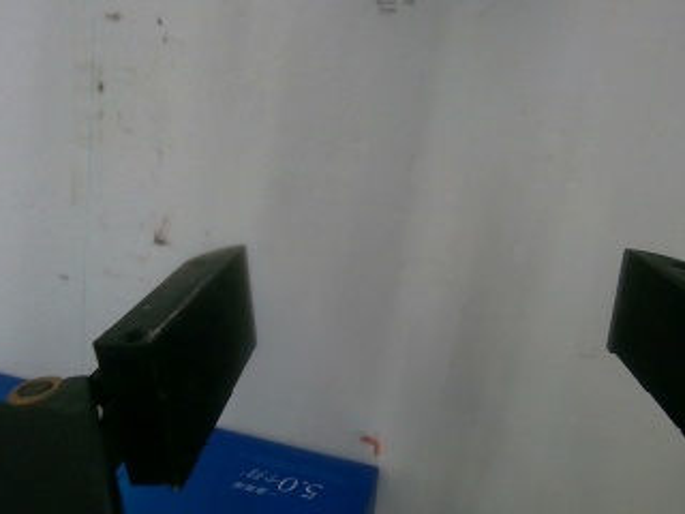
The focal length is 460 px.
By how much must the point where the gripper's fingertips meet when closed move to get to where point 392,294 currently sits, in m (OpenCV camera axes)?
(0.001, 0.009, 0.083)

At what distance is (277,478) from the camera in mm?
191

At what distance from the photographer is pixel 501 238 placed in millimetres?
181

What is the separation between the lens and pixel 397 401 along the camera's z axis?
7.80 inches

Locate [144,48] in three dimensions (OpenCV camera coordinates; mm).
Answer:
(-88, -93, 214)

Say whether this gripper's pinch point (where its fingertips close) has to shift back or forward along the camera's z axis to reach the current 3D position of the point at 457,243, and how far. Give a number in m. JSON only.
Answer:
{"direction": "forward", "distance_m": 0.075}

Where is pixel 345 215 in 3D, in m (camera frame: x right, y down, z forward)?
(0.002, -0.018, 0.197)

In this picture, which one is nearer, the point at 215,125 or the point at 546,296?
the point at 546,296

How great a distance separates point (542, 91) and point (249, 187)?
0.127 metres

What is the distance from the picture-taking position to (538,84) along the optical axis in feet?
0.564

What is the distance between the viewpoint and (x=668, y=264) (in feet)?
0.275

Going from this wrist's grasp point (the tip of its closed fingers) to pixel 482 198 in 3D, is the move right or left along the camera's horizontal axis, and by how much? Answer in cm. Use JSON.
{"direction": "right", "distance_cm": 3.6}

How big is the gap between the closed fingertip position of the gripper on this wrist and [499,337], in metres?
0.090

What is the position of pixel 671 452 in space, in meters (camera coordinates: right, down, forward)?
(0.130, 0.078, 0.172)

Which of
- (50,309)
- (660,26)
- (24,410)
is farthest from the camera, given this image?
(50,309)

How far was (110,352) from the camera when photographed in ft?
0.234

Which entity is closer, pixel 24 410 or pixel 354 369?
pixel 24 410

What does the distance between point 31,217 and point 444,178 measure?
0.201 m

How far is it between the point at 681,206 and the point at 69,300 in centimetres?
27.4

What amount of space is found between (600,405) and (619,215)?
0.076 metres

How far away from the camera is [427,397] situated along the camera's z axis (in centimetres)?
19.5

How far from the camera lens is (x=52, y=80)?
229mm

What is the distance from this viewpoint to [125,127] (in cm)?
22.1

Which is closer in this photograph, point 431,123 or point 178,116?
point 431,123

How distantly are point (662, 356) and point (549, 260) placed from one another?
9.9cm

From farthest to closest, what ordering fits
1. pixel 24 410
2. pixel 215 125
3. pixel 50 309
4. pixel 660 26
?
pixel 50 309 → pixel 215 125 → pixel 660 26 → pixel 24 410

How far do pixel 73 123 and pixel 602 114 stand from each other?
0.762ft
